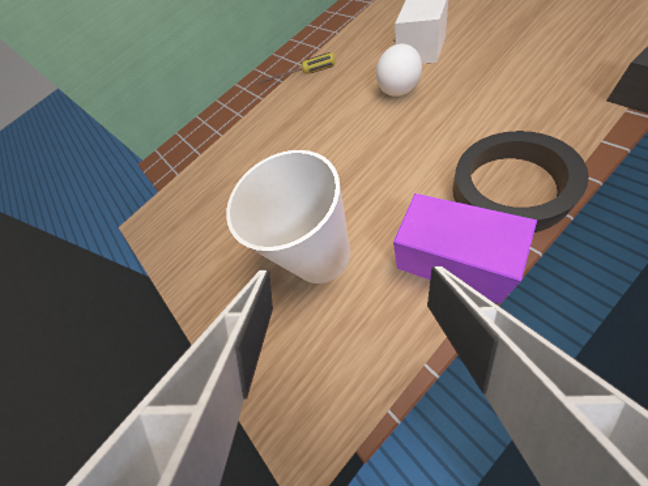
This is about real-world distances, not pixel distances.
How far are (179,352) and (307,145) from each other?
411 millimetres

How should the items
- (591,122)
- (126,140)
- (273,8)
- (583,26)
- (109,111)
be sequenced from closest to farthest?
(591,122) → (583,26) → (109,111) → (126,140) → (273,8)

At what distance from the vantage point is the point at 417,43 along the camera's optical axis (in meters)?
0.38

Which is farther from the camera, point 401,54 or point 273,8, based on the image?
point 273,8

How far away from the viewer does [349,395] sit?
0.768ft

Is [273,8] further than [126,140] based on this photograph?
Yes

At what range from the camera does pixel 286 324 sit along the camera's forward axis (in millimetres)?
277

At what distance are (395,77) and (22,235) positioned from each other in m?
0.56

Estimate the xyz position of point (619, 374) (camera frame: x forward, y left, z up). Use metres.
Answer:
(0.612, -0.641, -0.285)

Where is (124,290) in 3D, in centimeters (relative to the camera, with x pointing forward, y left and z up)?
(51.1, 35.9, -8.6)

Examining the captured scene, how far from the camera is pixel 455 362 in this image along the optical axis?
3.210 ft

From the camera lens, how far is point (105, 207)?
6.481 ft

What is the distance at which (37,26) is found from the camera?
47.3 cm

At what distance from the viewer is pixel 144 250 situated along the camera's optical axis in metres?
0.38

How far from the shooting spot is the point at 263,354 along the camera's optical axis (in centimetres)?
27.0

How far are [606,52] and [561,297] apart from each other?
36.31 inches

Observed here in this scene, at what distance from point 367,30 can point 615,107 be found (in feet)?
1.19
